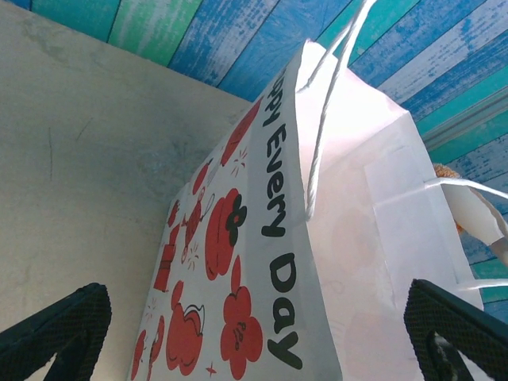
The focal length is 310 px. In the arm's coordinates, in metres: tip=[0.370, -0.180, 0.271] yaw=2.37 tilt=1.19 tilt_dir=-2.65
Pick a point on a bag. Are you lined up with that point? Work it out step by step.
Bag: pixel (263, 294)
Going straight down, the gripper lands at: (80, 366)
Error right in the image ≈ 0.026 m
Error up in the image ≈ 0.013 m
Image right, in the arm's axes = (cos(yaw), sin(yaw)) = (cos(2.37), sin(2.37)) = (-0.717, 0.697)
Image up, in the arm's axes = (-sin(yaw), cos(yaw)) = (-0.697, -0.717)
Move = error right × image right + error up × image up = 0.026 × (-0.717, 0.697) + 0.013 × (-0.697, -0.717) = (-0.028, 0.009) m
Target = tip + move = (0.370, -0.180) + (-0.028, 0.009) = (0.342, -0.171) m
Length of the move = √((-0.028)² + 0.009²) = 0.029 m
Lined up (within 0.02 m)? 0.029 ≥ 0.02, so no
